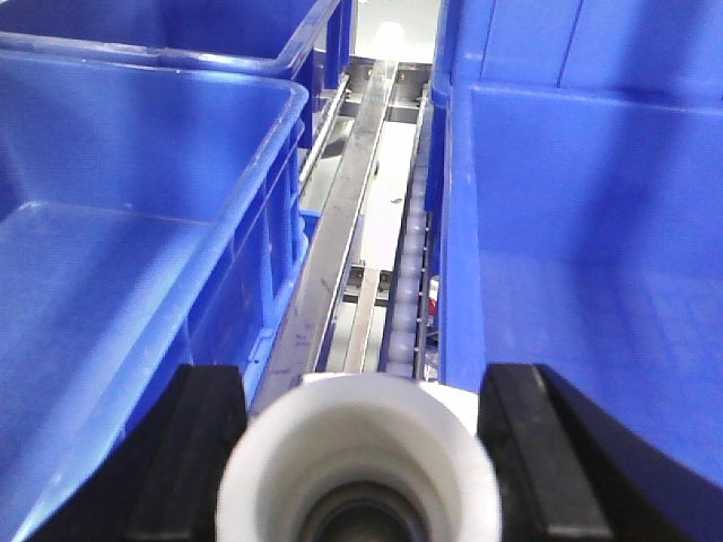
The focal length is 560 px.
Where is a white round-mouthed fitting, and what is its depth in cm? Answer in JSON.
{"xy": [356, 452], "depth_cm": 10.1}
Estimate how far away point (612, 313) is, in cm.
51.1
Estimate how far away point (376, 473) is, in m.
0.102
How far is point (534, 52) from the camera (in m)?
0.479
